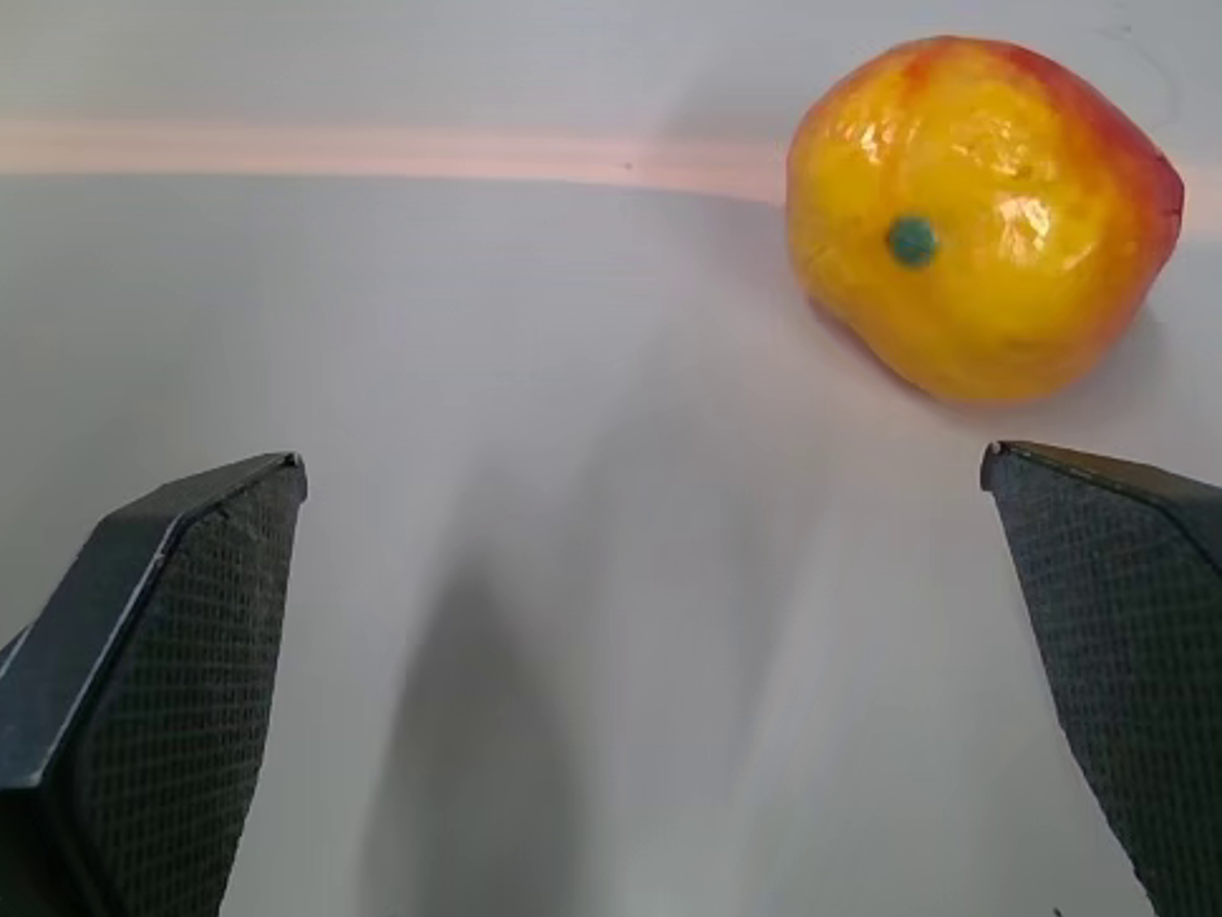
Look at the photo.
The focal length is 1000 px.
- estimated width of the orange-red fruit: 6 centimeters
